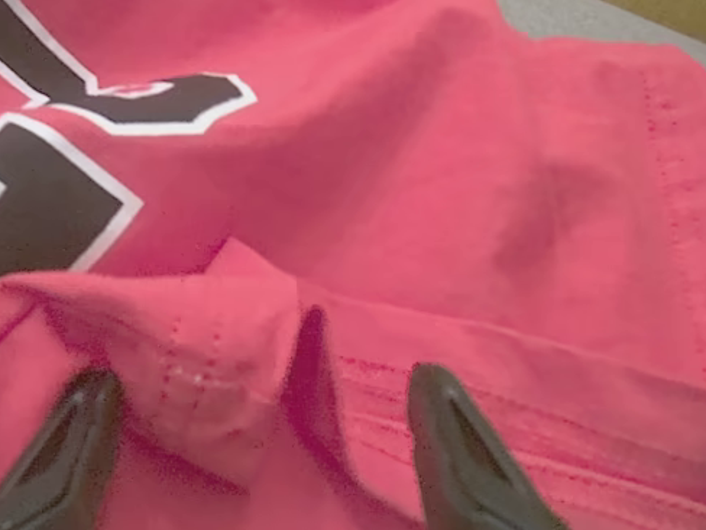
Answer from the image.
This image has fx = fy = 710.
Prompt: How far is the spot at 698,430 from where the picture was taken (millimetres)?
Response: About 132 millimetres

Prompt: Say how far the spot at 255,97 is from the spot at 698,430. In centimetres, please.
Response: About 10.1 centimetres

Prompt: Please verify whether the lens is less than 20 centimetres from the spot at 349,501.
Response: Yes

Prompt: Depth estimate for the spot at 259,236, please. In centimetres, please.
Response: About 13.3 centimetres

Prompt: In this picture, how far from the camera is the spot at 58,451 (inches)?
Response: About 3.3 inches

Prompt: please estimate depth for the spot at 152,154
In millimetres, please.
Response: About 121 millimetres

